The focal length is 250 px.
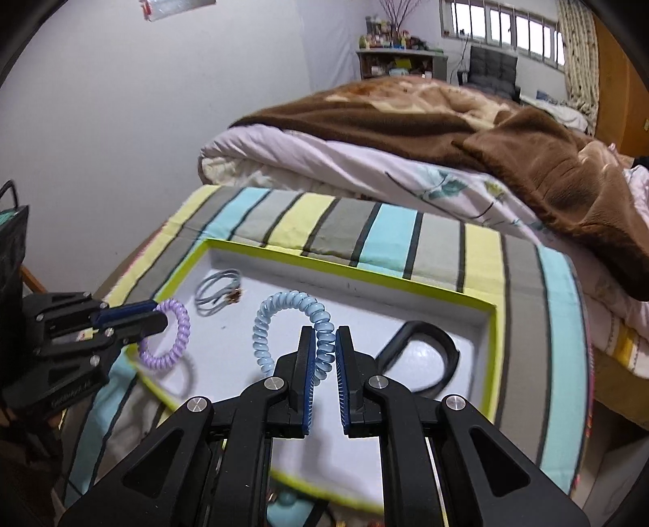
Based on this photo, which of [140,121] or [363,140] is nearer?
[363,140]

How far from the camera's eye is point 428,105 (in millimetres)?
689

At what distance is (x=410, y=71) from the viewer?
5.255 feet

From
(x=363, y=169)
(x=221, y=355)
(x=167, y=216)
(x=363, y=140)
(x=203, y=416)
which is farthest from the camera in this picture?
(x=167, y=216)

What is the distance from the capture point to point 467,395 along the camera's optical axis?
0.471 feet

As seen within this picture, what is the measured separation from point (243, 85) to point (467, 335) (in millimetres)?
1555

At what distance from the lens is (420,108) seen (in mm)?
599

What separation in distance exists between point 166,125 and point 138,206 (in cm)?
42.5

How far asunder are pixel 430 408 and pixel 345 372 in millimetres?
33

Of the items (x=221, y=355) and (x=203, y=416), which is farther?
(x=221, y=355)

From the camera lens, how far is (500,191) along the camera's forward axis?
13.07 inches

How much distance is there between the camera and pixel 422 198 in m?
0.386

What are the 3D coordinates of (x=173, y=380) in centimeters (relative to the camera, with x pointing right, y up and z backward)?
(-13.3, -9.6, -17.9)

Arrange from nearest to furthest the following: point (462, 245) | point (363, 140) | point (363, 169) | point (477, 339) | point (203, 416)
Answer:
1. point (203, 416)
2. point (477, 339)
3. point (462, 245)
4. point (363, 169)
5. point (363, 140)

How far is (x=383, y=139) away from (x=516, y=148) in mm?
314

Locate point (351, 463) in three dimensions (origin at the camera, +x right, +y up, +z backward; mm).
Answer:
(19, -127, -129)

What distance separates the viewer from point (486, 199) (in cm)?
33.4

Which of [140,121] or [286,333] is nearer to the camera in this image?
[286,333]

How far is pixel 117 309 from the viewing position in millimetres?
138

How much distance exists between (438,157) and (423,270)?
347 mm

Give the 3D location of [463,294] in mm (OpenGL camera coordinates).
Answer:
(102, -16, -160)

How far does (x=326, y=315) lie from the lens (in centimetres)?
12.7

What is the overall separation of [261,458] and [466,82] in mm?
2444
